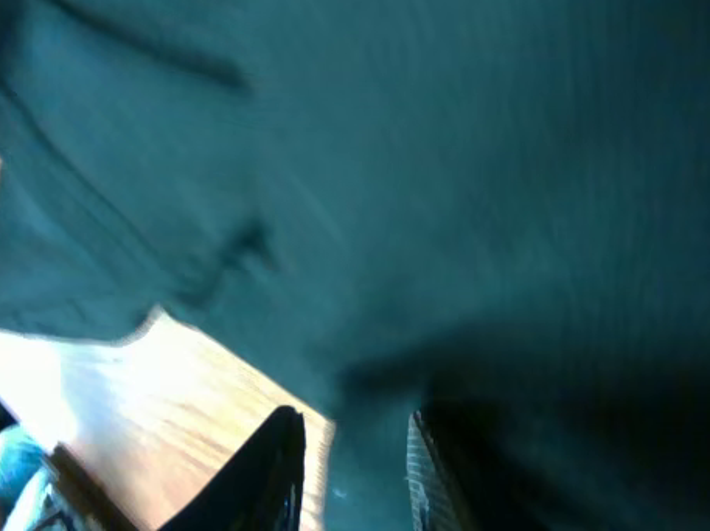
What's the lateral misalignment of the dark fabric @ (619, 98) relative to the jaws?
My estimate is 1.8 in to the right.
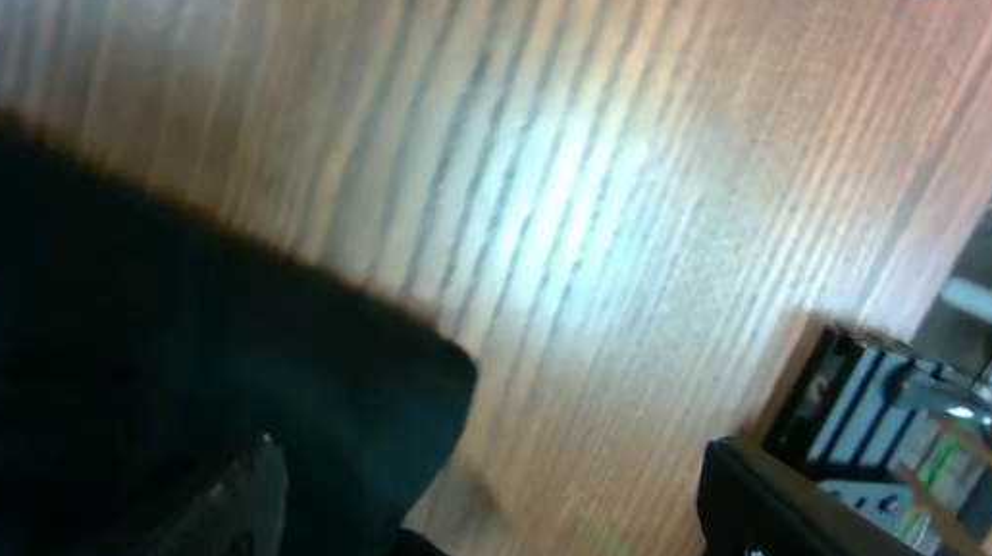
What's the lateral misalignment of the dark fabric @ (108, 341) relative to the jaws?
My estimate is 3.6 in to the left.
